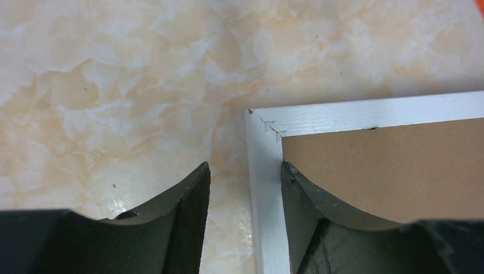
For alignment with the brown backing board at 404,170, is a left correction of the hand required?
no
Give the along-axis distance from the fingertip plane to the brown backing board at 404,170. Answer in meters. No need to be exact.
0.01
